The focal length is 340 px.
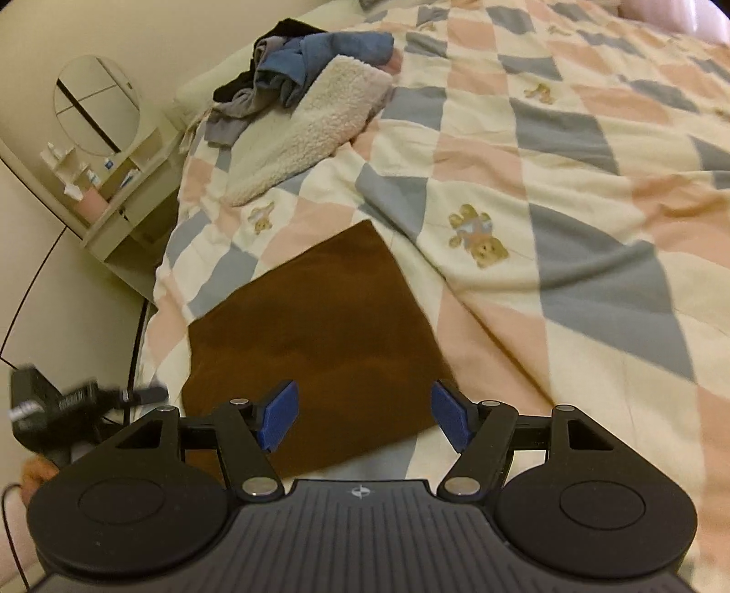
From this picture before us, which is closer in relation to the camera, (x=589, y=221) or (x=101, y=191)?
(x=589, y=221)

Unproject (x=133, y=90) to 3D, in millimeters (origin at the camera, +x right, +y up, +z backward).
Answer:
(-962, 926, -952)

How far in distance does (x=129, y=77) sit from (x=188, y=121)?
396 millimetres

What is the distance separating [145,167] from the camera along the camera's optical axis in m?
1.078

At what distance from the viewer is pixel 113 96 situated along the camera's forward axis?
1.713 meters

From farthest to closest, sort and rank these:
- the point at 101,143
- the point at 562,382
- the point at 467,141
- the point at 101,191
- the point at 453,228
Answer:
1. the point at 101,143
2. the point at 101,191
3. the point at 467,141
4. the point at 453,228
5. the point at 562,382

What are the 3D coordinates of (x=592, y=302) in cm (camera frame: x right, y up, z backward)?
(17.7, 0.6, -21.8)

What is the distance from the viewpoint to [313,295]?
0.324m

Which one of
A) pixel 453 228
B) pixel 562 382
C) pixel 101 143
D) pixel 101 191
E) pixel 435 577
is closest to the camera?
pixel 435 577

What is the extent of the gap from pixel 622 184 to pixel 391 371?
11.37 inches

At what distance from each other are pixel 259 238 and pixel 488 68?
52.0cm

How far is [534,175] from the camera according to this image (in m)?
0.304

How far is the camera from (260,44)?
1.696 feet

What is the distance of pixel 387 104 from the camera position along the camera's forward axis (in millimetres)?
538

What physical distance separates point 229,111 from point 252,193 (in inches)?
12.45

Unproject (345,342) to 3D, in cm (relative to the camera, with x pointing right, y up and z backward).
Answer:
(-1.4, -2.6, -28.1)

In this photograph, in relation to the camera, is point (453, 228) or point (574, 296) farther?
point (453, 228)

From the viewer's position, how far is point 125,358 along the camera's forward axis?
1286 mm

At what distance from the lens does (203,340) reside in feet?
1.187

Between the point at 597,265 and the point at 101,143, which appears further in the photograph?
the point at 101,143

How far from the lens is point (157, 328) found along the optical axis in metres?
0.453

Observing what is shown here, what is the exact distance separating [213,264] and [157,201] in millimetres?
878

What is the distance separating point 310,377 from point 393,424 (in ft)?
0.280
